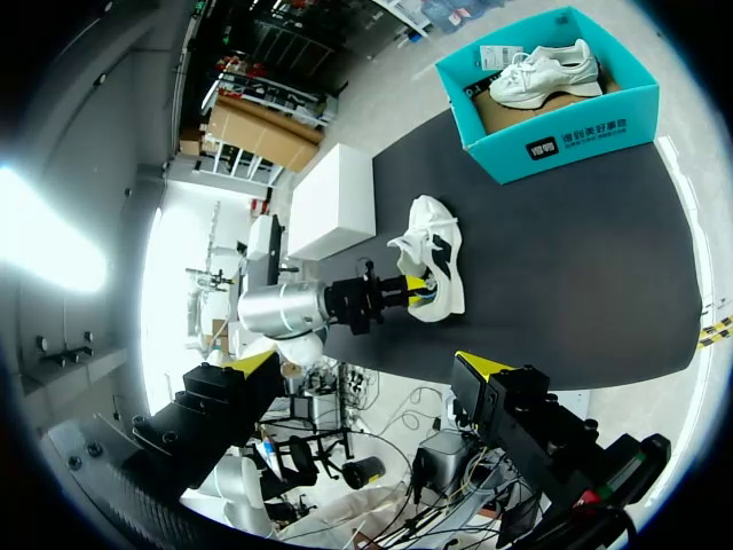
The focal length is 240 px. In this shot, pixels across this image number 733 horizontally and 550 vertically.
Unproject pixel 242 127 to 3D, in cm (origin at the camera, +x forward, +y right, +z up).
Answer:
(267.7, -180.2, 203.7)

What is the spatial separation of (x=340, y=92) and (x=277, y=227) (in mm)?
2727

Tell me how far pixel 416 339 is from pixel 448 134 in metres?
0.54

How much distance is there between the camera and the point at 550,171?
1.126ft

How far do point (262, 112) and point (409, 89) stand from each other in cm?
207.2

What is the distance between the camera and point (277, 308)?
1.455 feet

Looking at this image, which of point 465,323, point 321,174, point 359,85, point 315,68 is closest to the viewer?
point 465,323

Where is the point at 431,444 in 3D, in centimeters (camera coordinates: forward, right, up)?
(95.8, 31.4, -86.9)

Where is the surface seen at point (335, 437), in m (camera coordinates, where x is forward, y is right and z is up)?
(1.956, -0.329, -1.633)

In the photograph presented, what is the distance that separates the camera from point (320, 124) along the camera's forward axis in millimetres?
3110

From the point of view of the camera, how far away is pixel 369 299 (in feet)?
1.49

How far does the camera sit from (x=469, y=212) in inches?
19.46

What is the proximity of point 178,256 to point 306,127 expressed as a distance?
326.3 cm

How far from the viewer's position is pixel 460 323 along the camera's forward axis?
1.585 ft

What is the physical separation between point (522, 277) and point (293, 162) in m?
3.94

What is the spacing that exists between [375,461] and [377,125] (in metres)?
3.13

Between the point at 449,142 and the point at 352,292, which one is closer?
the point at 352,292

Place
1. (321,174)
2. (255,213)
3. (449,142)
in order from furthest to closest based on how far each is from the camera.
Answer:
1. (255,213)
2. (321,174)
3. (449,142)

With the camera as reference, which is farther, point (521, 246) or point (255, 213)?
point (255, 213)

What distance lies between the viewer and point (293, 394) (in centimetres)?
182.7

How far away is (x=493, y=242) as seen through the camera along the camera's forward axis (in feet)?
1.46

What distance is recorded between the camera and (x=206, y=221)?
397.2 centimetres
